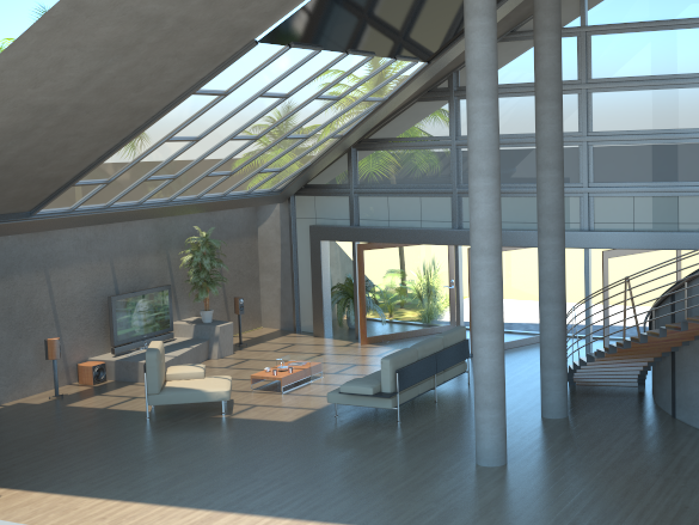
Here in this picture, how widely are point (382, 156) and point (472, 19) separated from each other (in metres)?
8.42

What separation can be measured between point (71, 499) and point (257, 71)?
6.03 meters

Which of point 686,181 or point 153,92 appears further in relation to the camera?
point 686,181

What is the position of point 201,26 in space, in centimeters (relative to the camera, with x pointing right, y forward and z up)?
(-173, 1251, 275)

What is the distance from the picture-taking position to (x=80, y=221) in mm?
16990

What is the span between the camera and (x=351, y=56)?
1580 centimetres

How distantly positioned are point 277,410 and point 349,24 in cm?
571

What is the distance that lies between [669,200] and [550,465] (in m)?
6.69

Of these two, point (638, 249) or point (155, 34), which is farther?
point (638, 249)

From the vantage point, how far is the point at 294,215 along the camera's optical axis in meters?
22.2

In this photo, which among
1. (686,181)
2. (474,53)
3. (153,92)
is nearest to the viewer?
(474,53)

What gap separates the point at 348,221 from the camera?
69.5 ft

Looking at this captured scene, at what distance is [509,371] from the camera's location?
17.7 metres

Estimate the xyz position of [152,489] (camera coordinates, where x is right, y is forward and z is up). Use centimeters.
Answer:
(-227, 1247, -262)

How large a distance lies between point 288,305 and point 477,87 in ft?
36.6

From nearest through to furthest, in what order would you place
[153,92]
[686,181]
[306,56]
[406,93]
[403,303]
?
[153,92], [306,56], [686,181], [406,93], [403,303]

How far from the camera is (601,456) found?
12.8m

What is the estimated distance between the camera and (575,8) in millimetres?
17846

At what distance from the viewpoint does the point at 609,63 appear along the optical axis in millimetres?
17650

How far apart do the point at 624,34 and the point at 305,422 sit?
330 inches

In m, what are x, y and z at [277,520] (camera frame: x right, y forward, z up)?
(-0.74, 11.22, -2.70)

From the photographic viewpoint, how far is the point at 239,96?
15191mm

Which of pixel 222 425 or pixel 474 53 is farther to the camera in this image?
pixel 222 425
